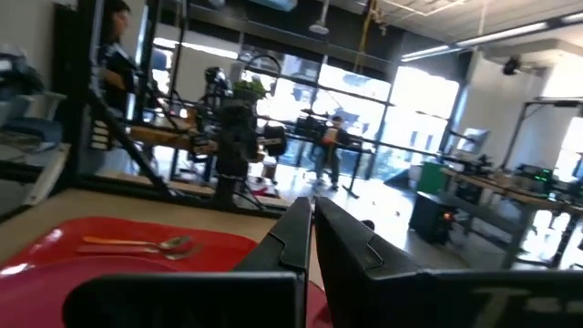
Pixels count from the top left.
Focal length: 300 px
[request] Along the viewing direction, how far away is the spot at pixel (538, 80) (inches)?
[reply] Approx. 200 in
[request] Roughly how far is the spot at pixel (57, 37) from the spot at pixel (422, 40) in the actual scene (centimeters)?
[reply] Approx. 572 cm
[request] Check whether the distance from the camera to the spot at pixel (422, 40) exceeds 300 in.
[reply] No
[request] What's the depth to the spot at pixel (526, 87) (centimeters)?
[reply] Approx. 516 cm
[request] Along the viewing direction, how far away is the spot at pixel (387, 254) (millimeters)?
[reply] Approx. 66 mm
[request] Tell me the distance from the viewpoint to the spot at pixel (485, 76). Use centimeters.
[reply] Approx. 540 cm
